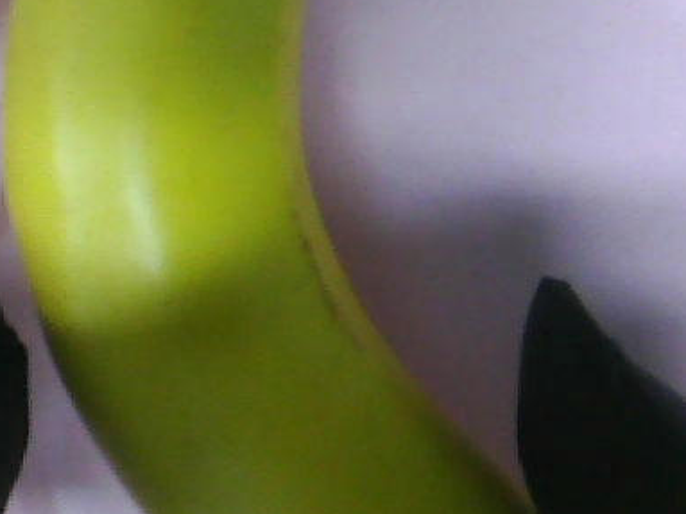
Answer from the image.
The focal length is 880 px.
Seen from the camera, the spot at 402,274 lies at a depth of 15 centimeters.
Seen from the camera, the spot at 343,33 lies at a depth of 14 centimeters.
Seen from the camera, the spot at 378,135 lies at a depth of 15 centimeters.
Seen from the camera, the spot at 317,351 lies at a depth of 11 centimeters.
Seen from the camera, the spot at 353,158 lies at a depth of 15 centimeters.
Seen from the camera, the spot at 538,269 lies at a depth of 15 centimeters.
